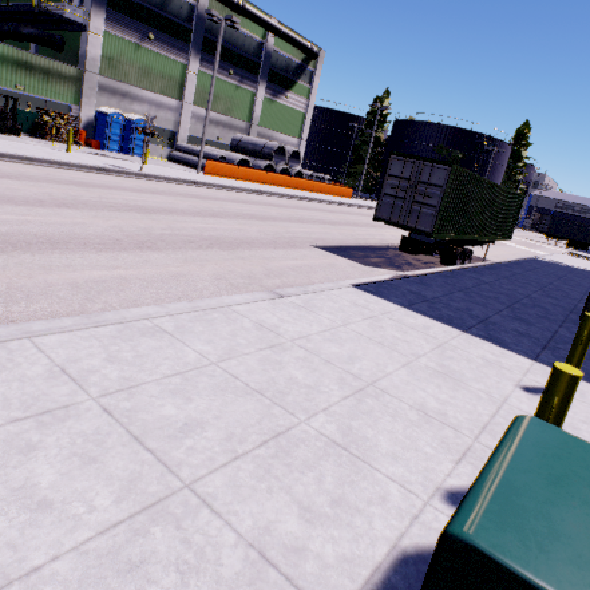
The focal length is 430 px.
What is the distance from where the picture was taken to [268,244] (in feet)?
42.2

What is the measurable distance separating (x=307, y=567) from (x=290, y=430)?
131cm

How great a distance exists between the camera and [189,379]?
14.2 ft

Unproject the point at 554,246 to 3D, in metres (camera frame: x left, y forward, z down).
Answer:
(-33.49, 51.72, -6.24)

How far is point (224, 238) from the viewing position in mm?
12230

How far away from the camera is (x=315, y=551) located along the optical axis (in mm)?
2719

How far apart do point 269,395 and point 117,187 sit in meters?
15.0

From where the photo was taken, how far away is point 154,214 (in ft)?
43.9

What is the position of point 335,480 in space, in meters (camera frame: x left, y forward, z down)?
(-0.32, 3.34, 1.40)

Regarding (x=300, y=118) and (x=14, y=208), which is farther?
(x=300, y=118)

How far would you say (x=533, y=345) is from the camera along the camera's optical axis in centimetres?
772

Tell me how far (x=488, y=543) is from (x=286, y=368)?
3451 millimetres

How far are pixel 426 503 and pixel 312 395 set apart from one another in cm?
155

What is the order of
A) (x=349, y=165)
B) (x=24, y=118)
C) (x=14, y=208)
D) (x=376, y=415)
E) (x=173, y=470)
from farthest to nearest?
(x=349, y=165) > (x=24, y=118) > (x=14, y=208) > (x=376, y=415) > (x=173, y=470)

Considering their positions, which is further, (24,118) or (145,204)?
(24,118)

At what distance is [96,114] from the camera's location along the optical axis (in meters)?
31.5

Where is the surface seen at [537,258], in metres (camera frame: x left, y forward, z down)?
(-15.53, 25.85, -2.33)

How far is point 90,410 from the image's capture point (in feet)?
11.9

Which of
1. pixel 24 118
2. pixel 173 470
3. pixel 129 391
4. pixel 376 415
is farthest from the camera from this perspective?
pixel 24 118

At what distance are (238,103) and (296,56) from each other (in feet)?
30.2

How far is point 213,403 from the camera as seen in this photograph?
4.02 meters

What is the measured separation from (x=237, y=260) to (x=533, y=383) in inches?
265
